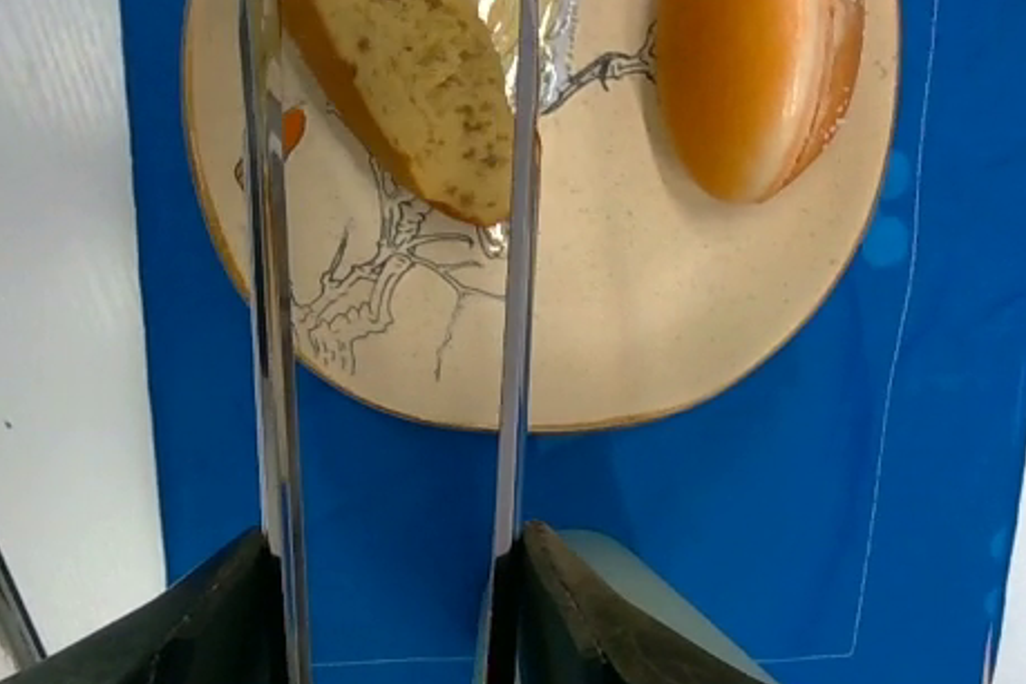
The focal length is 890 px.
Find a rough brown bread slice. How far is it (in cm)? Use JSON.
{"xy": [387, 32], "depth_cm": 22.6}
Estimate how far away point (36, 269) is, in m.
0.275
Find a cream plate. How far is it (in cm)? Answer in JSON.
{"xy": [671, 289], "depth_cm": 26.4}
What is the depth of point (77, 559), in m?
0.298
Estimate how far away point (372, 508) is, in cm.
29.1
